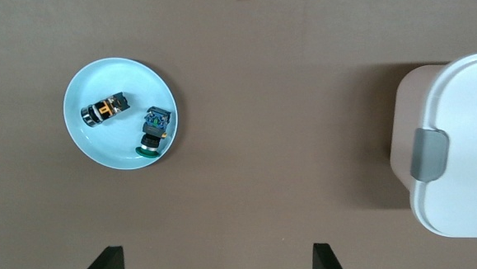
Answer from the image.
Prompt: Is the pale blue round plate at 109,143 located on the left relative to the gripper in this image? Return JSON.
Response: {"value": true}

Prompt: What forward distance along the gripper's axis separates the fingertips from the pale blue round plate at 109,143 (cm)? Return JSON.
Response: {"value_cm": 38}

